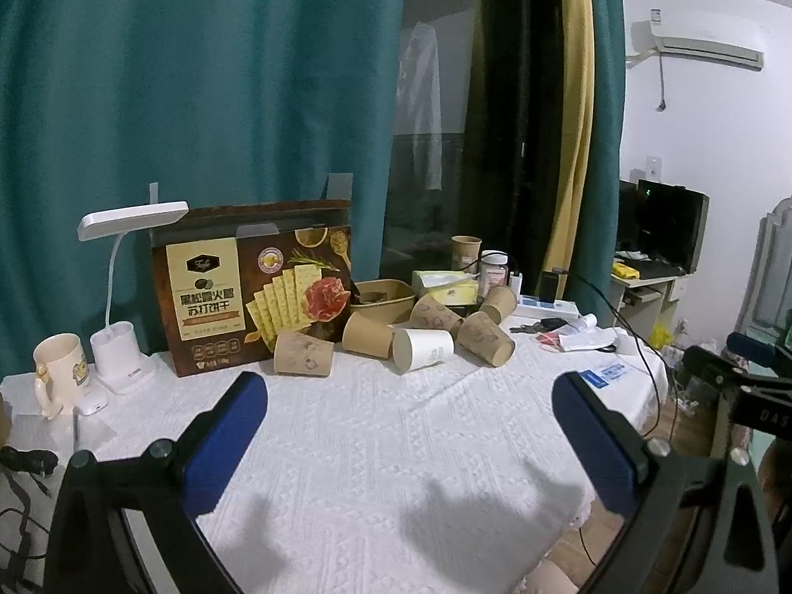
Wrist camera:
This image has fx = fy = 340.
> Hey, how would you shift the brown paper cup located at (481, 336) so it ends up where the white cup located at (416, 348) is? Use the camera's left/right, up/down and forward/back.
Left 11.4 centimeters, down 0.8 centimeters and back 5.2 centimeters
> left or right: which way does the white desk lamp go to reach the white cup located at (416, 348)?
Right
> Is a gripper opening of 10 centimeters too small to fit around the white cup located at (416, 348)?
No
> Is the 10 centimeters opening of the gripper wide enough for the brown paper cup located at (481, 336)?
Yes
